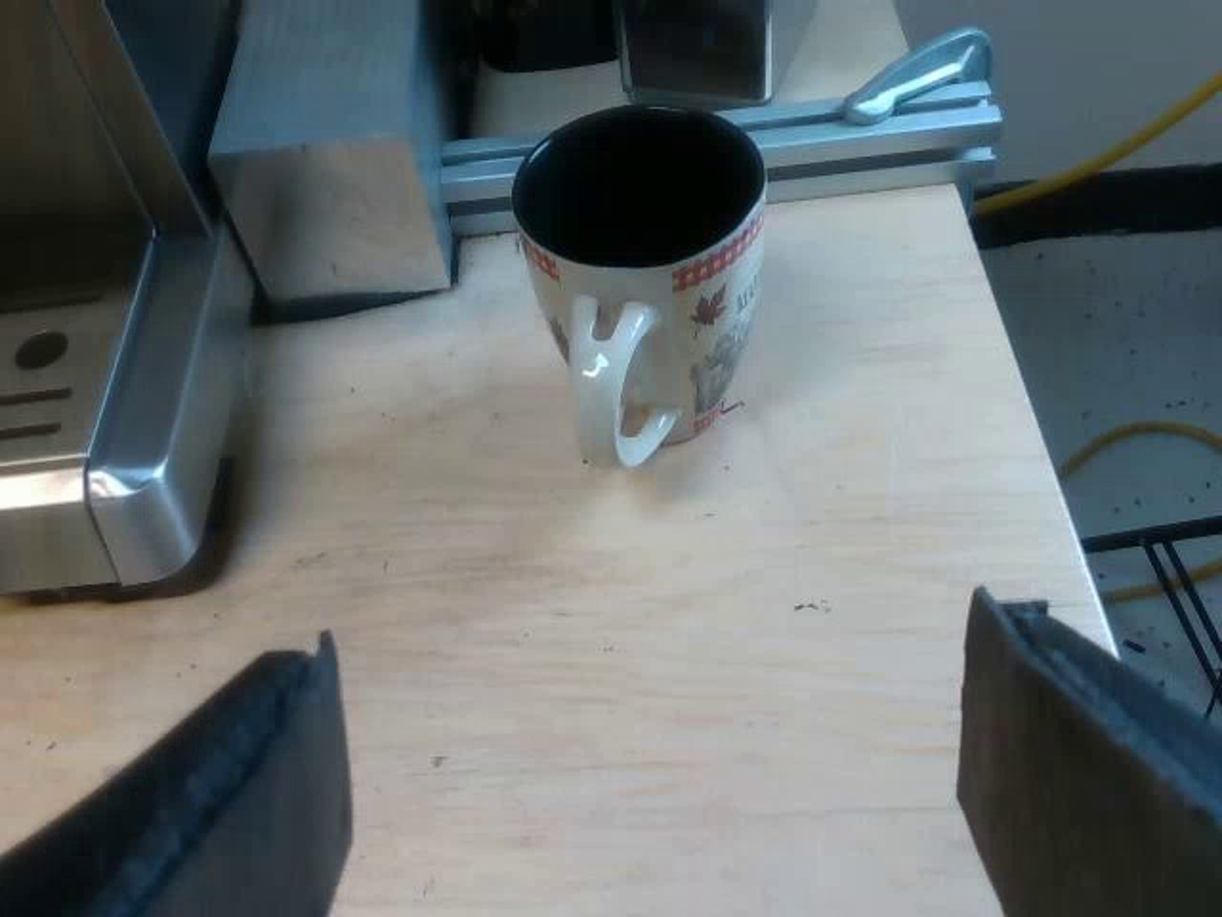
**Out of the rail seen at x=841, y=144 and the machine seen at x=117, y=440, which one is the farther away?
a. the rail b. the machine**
a

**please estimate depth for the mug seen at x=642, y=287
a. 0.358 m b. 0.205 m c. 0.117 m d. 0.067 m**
a

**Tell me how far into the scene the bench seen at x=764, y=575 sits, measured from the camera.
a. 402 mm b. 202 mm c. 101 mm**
a

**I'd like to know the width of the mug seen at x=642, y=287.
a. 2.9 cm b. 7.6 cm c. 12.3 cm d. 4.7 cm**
b

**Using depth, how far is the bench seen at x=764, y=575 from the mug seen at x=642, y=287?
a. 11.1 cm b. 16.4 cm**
a

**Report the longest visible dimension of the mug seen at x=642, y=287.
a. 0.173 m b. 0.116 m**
b

